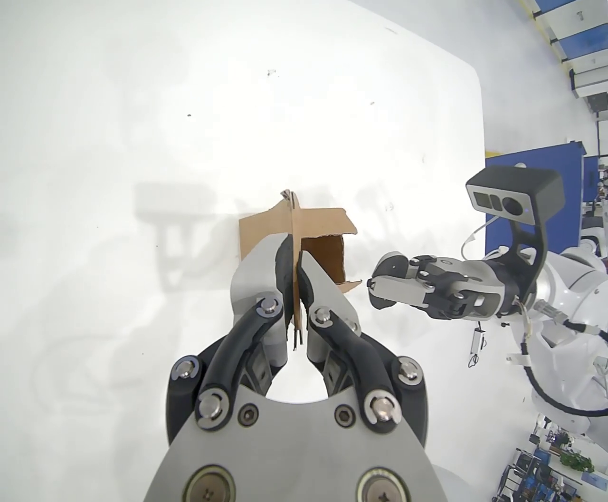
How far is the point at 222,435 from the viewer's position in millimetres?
57

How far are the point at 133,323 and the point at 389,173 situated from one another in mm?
416

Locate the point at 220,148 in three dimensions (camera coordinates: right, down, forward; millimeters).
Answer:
(-82, -117, 243)

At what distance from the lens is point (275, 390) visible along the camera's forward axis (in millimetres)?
307

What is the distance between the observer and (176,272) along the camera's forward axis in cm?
23.0

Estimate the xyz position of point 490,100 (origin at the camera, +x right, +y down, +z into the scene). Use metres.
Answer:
(1.936, -1.566, 2.095)

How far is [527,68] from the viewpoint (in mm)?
2649

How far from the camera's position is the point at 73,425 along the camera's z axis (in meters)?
0.186

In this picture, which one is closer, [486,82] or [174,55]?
[174,55]

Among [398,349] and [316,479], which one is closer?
[316,479]

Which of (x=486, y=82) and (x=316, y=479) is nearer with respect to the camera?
(x=316, y=479)

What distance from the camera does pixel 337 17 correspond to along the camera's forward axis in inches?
11.90

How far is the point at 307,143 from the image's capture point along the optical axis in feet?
0.981

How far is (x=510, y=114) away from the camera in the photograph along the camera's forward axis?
238.5 centimetres

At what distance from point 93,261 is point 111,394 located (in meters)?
0.128

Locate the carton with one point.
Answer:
(291, 223)

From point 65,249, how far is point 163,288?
0.276 ft

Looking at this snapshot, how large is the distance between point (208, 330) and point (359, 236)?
0.254 meters
